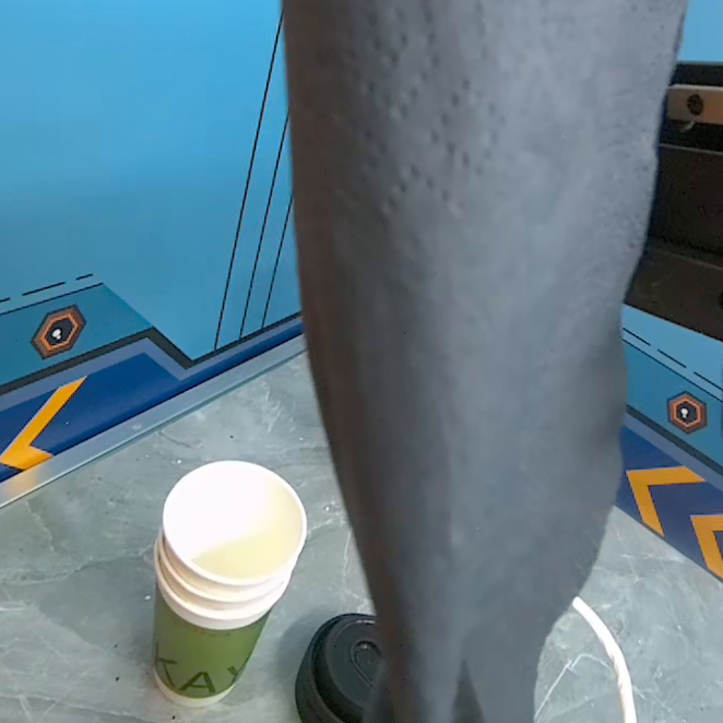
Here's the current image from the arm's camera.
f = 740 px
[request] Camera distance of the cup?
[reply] The camera is 17.7 inches from the cup.
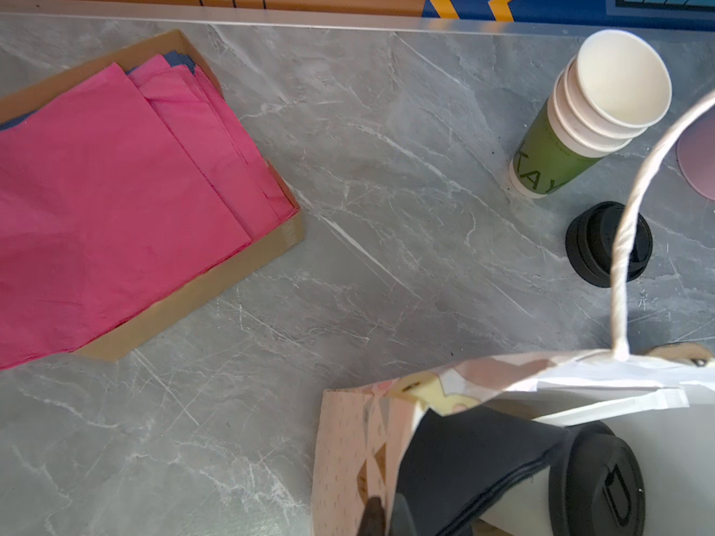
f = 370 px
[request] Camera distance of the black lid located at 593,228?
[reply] The camera is 15.8 inches from the black lid located at 593,228.
